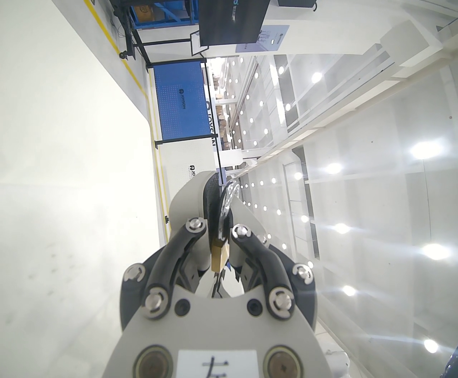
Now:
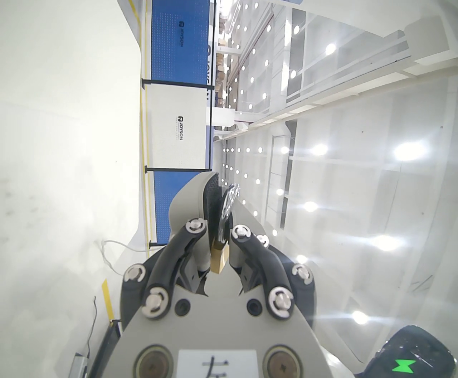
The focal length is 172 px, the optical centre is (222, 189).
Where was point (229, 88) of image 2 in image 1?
[233, 132]
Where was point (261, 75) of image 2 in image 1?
[258, 114]
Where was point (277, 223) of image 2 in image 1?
[311, 253]
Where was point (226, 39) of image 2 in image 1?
[221, 93]
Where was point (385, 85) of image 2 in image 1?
[379, 94]
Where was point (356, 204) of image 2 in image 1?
[391, 216]
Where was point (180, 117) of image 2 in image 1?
[191, 166]
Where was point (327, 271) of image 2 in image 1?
[381, 299]
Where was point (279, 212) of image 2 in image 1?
[310, 241]
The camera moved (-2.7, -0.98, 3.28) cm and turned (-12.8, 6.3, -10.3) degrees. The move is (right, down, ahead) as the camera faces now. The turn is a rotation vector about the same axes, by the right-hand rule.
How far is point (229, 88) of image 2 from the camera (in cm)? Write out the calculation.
In image 1: (233, 132)
Lens distortion: small
Without the rotation = (233, 132) rotated by (12.8, -6.3, 10.3) degrees = (229, 87)
Parallax in y = 87 - 88 = -1 px, too small to triangulate
Depth ≈ 683.0 cm
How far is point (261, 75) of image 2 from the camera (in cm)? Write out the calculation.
In image 1: (258, 114)
Lens distortion: small
Without the rotation = (258, 114) rotated by (12.8, -6.3, 10.3) degrees = (260, 72)
Parallax in y = 72 - 75 = -3 px, too small to triangulate
Depth ≈ 588.6 cm
